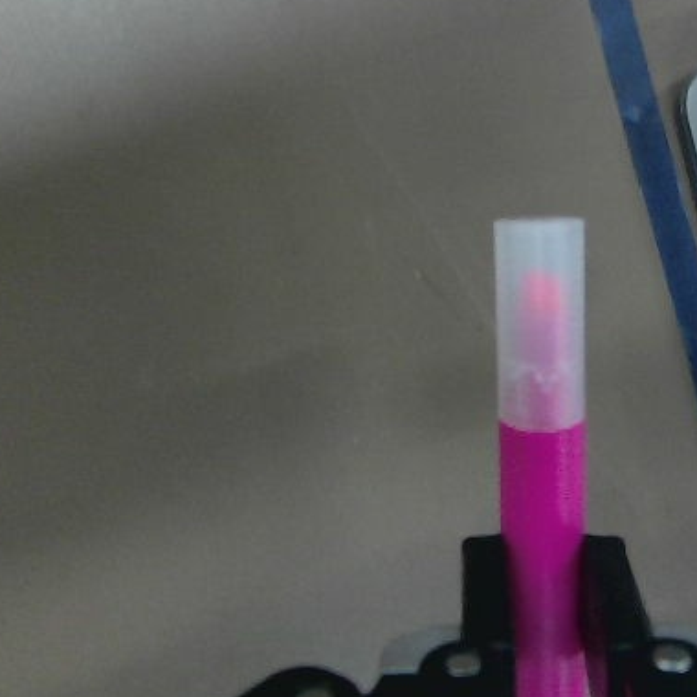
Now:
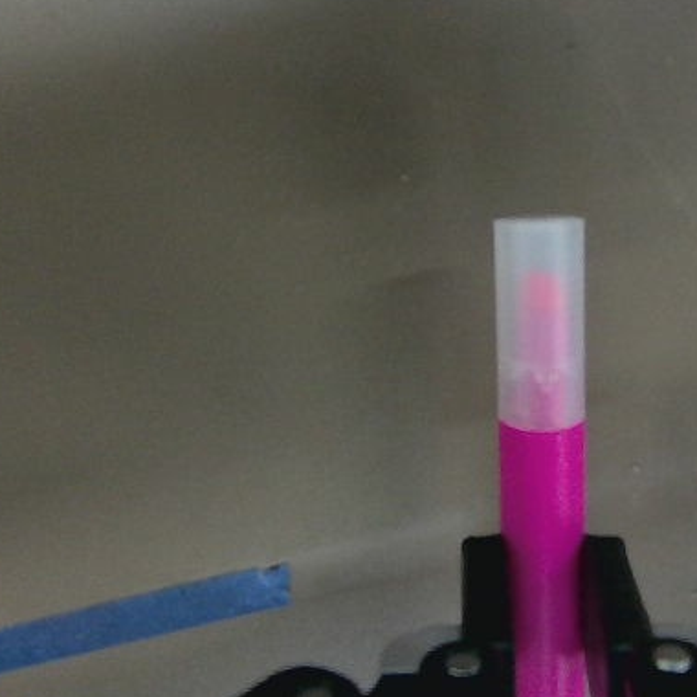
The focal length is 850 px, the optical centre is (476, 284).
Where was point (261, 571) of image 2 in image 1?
out of view
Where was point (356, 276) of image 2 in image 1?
[324, 513]
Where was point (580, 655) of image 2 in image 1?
on the gripper
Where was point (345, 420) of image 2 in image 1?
[323, 624]
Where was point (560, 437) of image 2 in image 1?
moved
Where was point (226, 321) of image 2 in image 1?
[223, 559]
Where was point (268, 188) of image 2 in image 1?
[249, 455]
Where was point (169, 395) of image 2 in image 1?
[182, 619]
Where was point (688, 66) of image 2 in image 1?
hidden
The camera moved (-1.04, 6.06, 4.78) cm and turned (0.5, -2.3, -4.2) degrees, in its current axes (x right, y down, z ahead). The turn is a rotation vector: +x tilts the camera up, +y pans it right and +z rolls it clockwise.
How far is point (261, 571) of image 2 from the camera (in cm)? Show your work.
In image 1: out of view, so can't triangulate
Depth by eye ≈ 18.4 cm
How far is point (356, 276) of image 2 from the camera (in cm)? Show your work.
In image 1: (324, 513)
Lens distortion: small
With the camera's turn undone = (324, 513) rotated by (-0.5, 2.3, 4.2) degrees = (342, 509)
Parallax in y = 509 - 276 = 233 px
Pixels from centre = 509 - 284 = 225 px
Depth = (focal length · move down - pixels from centre · move ahead) / parallax = (850 · 6.06 - 225 · 4.78) / 233 = (5151 - 1075.5) / 233 = 4075.5 / 233 = 17.5 cm
